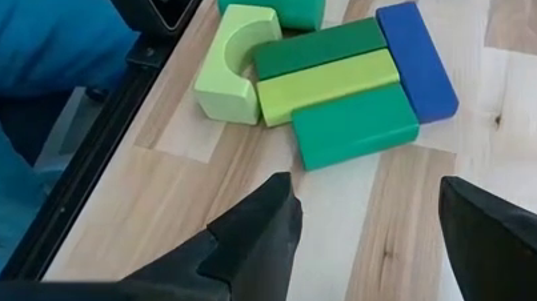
What distance along the pointing axis separates the jaws from the blue block @ (425, 81)? A rough figure will do. 13 cm
Give the lateral move that would center the gripper on the blue block @ (425, 81). A rough figure will do. 4 cm to the right
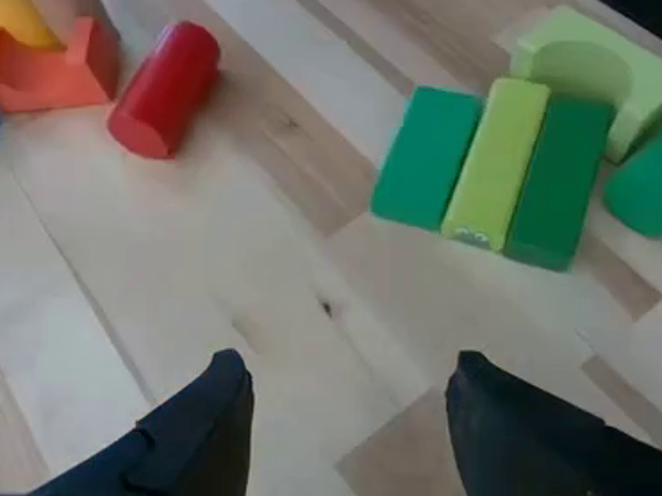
What distance along the pointing axis separates the jaws from the red arch block @ (29, 79)? A rough figure will do. 20 cm
Give the lateral move that would center the gripper on the red arch block @ (29, 79). A rough figure will do. 14 cm to the left
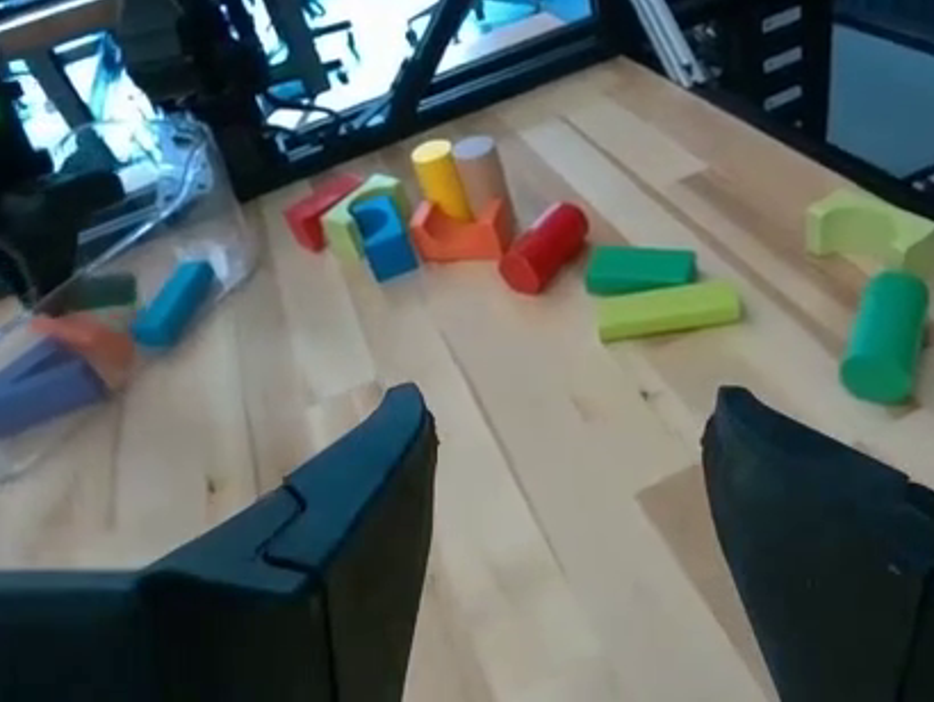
What distance along the pointing axis separates the jaws from the red cylinder @ (550, 245)? A rough figure will do. 34 cm
Give the lateral move that would center the gripper on the green cylinder @ (885, 345). A rough figure will do. 16 cm to the right
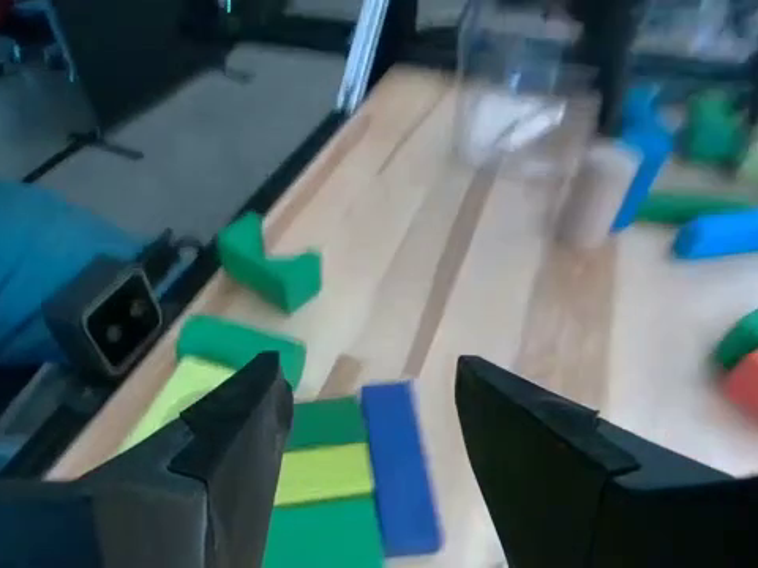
What distance along the pointing axis separates the jaws from the blue bar block @ (405, 502)? A rough figure will do. 7 cm
Give the lateral move that would center the gripper on the blue bar block @ (405, 502). A rough figure will do. 2 cm to the right
